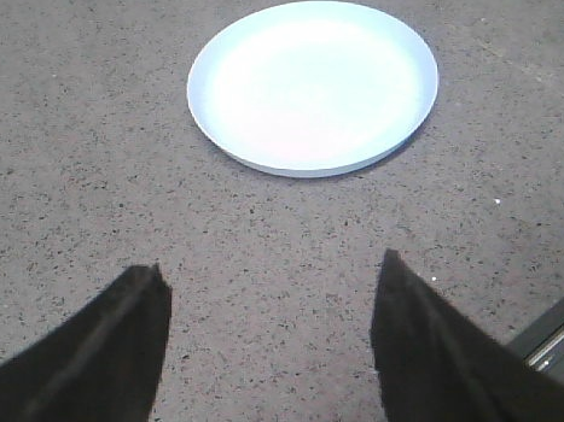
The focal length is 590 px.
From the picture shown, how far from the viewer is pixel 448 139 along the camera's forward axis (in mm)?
410

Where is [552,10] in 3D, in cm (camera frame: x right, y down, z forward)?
(22.2, -16.5, 48.4)

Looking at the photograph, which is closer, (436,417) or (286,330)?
(436,417)

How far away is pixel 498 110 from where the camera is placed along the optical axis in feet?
1.39

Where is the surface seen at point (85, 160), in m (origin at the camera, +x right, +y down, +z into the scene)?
(-0.143, -0.036, 0.426)

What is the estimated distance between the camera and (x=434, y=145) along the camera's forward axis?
1.339 ft

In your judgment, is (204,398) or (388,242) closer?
(204,398)

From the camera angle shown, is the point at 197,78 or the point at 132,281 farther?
the point at 197,78

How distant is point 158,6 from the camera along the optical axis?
1.749ft

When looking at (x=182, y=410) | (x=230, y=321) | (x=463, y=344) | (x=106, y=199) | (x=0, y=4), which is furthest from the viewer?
(x=0, y=4)

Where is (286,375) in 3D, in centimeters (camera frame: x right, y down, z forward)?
(0.2, 8.7, 32.3)

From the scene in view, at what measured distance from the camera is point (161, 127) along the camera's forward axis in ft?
1.44

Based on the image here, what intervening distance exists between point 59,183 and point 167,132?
84 mm

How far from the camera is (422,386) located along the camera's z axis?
0.321ft

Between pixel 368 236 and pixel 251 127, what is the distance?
122 millimetres

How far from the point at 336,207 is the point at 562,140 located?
0.16 metres

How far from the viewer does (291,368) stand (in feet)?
1.06

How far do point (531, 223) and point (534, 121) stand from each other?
0.289ft

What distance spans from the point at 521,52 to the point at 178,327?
32.9cm

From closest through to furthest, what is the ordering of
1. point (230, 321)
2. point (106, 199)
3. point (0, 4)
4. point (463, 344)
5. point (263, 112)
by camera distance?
1. point (463, 344)
2. point (230, 321)
3. point (106, 199)
4. point (263, 112)
5. point (0, 4)

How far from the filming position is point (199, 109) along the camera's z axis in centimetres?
42.7

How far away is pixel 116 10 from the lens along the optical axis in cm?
53.5

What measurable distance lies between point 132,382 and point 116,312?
1.3cm
